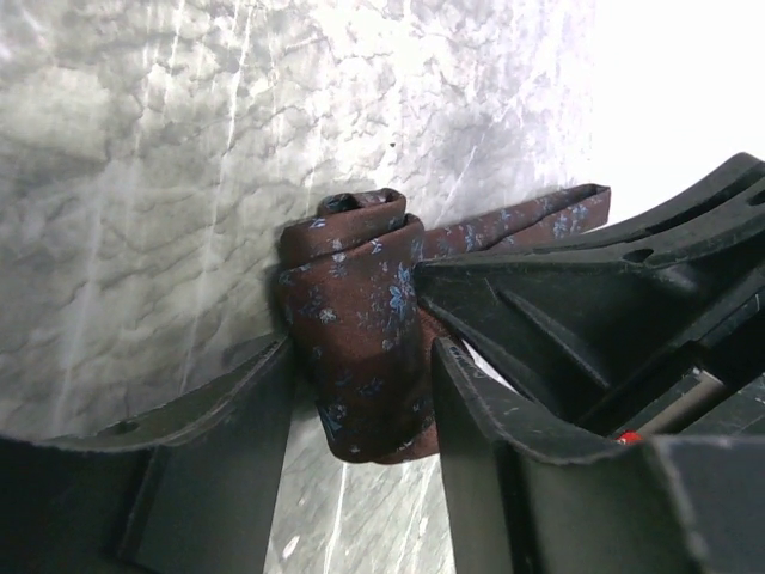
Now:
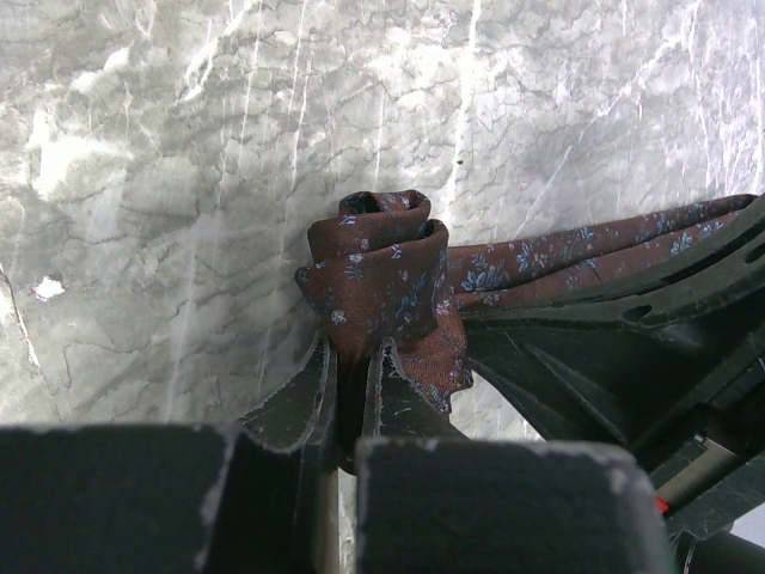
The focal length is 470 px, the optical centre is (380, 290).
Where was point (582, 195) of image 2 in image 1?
[482, 196]
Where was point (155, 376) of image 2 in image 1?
[35, 392]
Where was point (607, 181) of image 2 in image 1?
[498, 185]
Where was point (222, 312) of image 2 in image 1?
[136, 300]
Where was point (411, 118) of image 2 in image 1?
[352, 87]
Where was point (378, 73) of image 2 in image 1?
[323, 27]
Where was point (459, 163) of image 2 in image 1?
[392, 145]
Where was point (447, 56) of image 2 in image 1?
[386, 28]
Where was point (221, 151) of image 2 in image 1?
[143, 77]
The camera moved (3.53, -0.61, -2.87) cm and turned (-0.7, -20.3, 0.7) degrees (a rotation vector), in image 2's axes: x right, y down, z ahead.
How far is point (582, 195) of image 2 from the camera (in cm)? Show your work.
Same point in image 1: (482, 196)
Lens distortion: small
With the camera's turn undone = (482, 196) rotated by (0.7, 20.3, -0.7) degrees = (679, 172)
Disparity in x = 679 - 582 = 97 px
Pixels from centre = 679 - 380 = 299 px
Depth = (focal length · move right - pixels from centre · move ahead) / disparity = (470 · 3.53 - 299 · (-2.87)) / 97 = (1659.1 - (-858.13)) / 97 = 2517.23 / 97 = 26.0 cm
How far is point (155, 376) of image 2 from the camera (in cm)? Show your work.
Same point in image 1: (35, 392)
Lens distortion: small
With the camera's turn undone = (35, 392) rotated by (0.7, 20.3, -0.7) degrees = (247, 373)
Disparity in x = 247 - 155 = 92 px
Pixels from centre = 247 - 380 = -133 px
Depth = (focal length · move right - pixels from centre · move ahead) / disparity = (470 · 3.53 - (-133) · (-2.87)) / 92 = (1659.1 - 381.71) / 92 = 1277.39 / 92 = 13.9 cm
